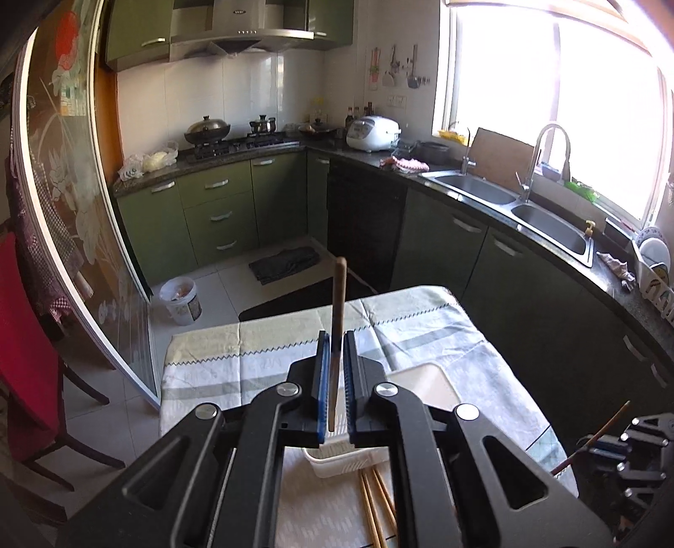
Query: depth from camera for the spot at pixel column 267, row 88
A: 1.6m B: 0.4m C: 0.8m
Result: A
Query: depth from camera for the spot at pixel column 452, row 159
A: 1.3m B: 2.0m
Result: A
Query: depth from camera for the spot at pixel column 289, row 295
A: 0.5m B: 0.9m C: 1.6m D: 2.8m
Result: C
Query: depth from camera for the spot at pixel column 452, row 73
A: 0.6m B: 1.1m
Result: B
Query: depth from camera for the spot at pixel column 367, row 87
A: 3.0m B: 10.7m C: 1.6m D: 5.7m
Result: C
Query: depth from camera for the spot at pixel column 198, row 250
A: 1.6m B: 2.3m
Result: A
Query: depth of the spot at pixel column 474, row 81
A: 1.1m B: 1.9m
Result: A
